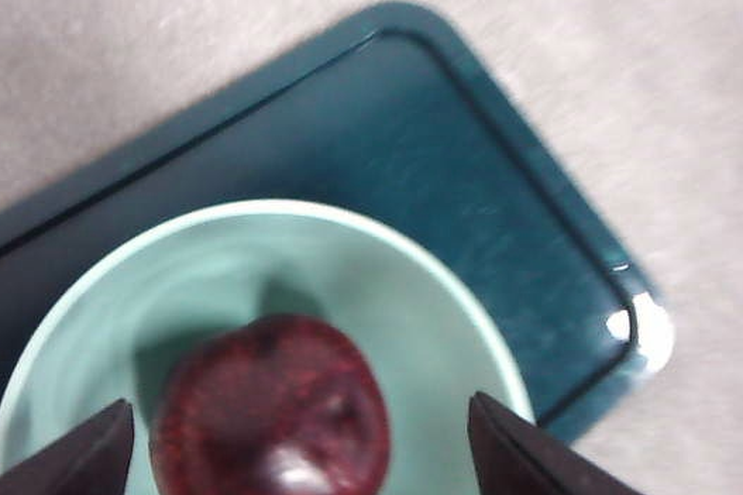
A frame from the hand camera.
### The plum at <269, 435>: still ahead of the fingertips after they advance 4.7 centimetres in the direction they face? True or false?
false

